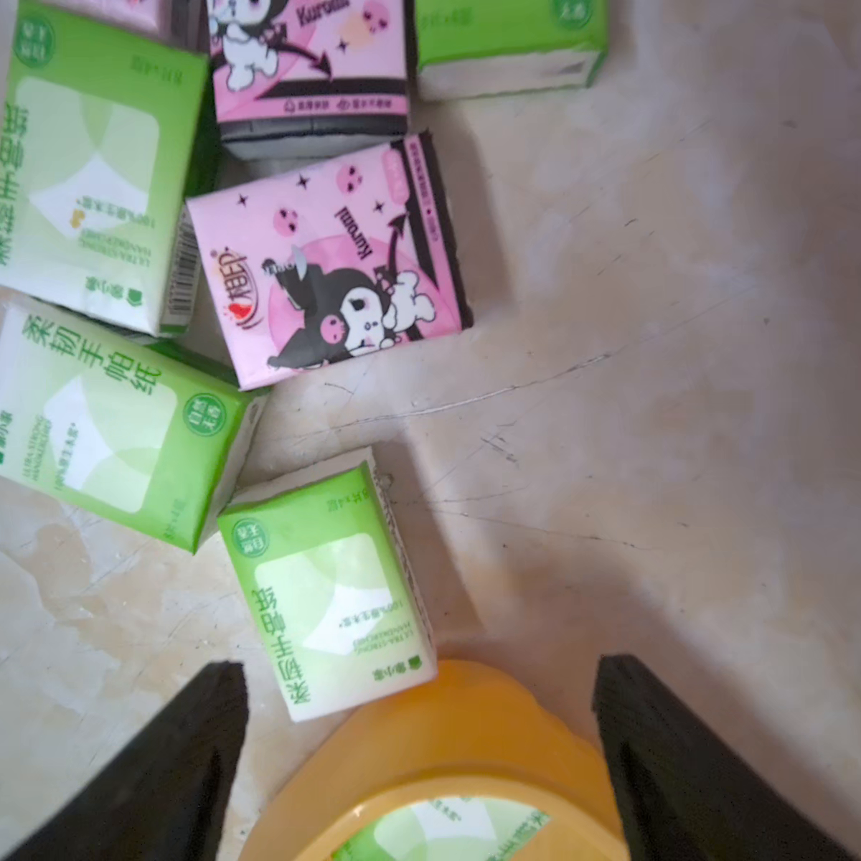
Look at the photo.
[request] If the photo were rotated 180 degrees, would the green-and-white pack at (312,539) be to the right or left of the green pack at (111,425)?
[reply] Left
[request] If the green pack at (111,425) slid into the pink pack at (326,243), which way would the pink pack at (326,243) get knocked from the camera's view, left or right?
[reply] Right
